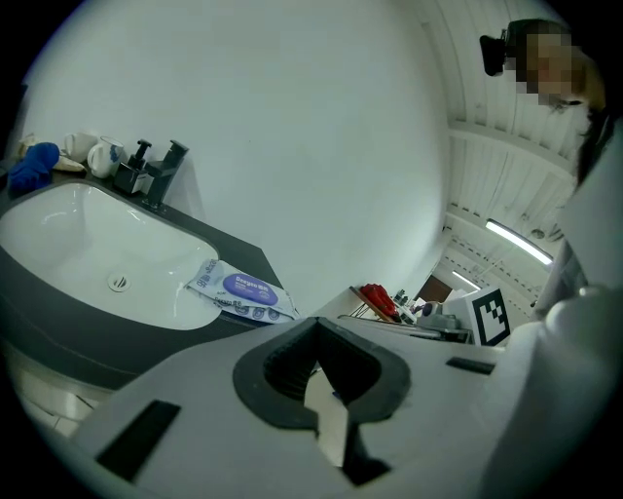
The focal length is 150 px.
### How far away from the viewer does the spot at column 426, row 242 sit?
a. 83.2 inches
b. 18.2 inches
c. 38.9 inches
a

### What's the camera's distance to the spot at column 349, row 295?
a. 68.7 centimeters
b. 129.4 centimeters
b

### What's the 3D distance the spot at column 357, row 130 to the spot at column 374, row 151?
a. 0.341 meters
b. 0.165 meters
b

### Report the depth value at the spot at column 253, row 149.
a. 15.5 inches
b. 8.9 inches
a

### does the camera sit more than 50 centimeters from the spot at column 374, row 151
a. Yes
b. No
a

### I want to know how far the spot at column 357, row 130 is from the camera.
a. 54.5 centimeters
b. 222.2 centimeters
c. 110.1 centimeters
a

